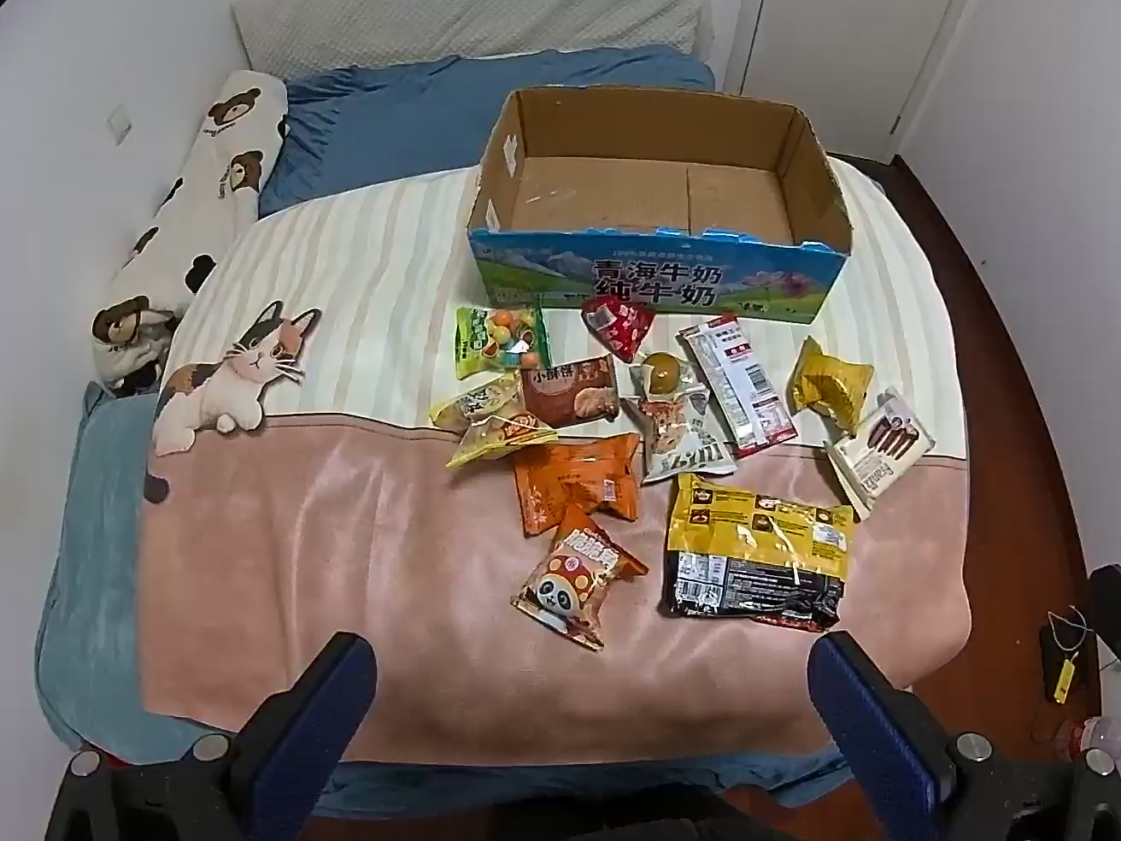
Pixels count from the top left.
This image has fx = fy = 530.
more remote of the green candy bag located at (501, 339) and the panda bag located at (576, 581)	green candy bag
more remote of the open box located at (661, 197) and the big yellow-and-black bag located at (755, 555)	open box
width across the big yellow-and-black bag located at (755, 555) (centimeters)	12.5
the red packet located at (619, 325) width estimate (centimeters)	8.4
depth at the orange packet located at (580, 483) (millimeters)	528
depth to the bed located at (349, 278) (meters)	0.594
